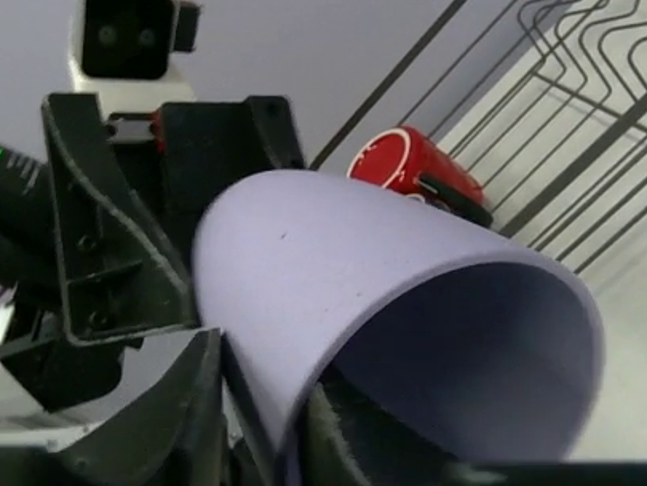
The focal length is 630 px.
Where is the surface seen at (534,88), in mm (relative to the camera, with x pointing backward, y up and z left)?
(-608, 144, -195)

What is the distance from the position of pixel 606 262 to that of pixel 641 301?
4.2 centimetres

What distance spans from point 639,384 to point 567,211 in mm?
152

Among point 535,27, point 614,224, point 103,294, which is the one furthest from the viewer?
point 535,27

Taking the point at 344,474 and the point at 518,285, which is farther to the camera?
the point at 518,285

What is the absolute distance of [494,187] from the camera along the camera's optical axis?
57.3 cm

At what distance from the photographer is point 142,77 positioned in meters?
0.285

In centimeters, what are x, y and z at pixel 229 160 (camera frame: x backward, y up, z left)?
(-27.5, 3.6, 4.2)

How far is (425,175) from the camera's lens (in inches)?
19.24

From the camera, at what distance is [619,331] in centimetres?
41.7

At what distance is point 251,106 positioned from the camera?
0.285m

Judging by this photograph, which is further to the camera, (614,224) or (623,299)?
(614,224)

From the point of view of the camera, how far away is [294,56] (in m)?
0.628

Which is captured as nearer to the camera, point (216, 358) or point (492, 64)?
point (216, 358)

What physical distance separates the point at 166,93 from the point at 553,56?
44.8 cm

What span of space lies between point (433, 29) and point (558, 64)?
124mm

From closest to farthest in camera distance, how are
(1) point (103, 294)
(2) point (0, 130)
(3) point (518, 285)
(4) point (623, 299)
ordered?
1. (3) point (518, 285)
2. (1) point (103, 294)
3. (4) point (623, 299)
4. (2) point (0, 130)

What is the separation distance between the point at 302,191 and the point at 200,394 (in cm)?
7.2

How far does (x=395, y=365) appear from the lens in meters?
0.170

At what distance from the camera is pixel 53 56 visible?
0.573 m

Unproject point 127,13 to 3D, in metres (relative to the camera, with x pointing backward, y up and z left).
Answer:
(-0.266, 0.099, 0.085)

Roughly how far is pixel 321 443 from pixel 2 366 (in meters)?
0.330

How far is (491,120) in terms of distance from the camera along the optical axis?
2.070 feet
